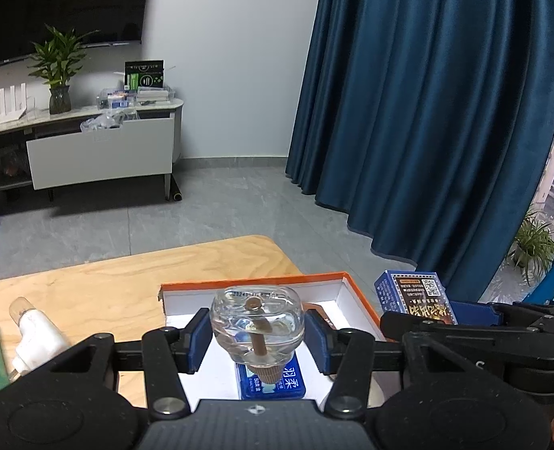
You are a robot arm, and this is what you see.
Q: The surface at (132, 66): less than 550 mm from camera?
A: No.
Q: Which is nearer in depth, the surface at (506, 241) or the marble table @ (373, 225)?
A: Not visible.
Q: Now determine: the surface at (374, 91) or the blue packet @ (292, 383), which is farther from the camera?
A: The surface at (374, 91).
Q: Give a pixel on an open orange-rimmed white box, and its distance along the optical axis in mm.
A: (356, 294), 348 mm
